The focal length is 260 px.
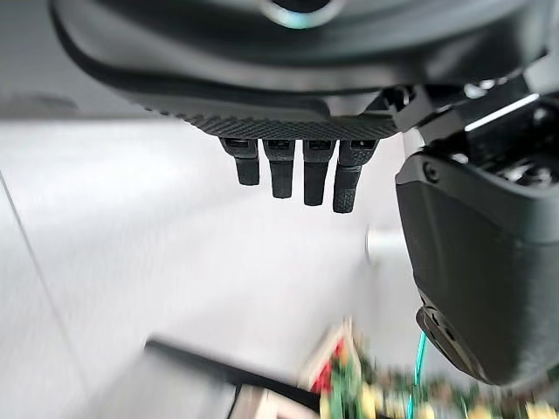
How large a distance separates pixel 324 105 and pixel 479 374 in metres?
0.09

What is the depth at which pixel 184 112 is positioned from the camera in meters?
0.06

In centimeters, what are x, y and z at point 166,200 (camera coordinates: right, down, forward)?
(-33.8, -5.0, 70.8)

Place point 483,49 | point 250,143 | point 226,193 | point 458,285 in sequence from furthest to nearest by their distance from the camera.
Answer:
1. point 226,193
2. point 250,143
3. point 458,285
4. point 483,49

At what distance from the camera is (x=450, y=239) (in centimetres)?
6.4

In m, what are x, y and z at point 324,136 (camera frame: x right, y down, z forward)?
(0.011, -0.028, 0.089)

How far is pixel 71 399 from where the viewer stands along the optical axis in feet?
1.63

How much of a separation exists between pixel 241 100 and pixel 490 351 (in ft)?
0.29

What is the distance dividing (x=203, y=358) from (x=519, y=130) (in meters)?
0.65

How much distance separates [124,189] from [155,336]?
1.193 ft

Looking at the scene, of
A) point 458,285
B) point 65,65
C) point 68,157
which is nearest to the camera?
point 458,285

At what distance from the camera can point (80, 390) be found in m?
0.51

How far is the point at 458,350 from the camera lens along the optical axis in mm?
80

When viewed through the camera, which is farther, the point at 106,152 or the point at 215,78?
the point at 106,152

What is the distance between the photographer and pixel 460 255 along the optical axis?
63 mm

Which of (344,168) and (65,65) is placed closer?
(344,168)

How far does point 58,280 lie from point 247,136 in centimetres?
61.1

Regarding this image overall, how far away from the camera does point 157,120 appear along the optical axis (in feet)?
2.21

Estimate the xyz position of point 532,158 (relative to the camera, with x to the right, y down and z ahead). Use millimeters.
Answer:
(47, -12, 51)

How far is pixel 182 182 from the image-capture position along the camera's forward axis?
75.4 cm

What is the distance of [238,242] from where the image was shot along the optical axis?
927mm

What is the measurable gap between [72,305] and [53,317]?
0.03m

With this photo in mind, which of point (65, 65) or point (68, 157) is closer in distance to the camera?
point (65, 65)
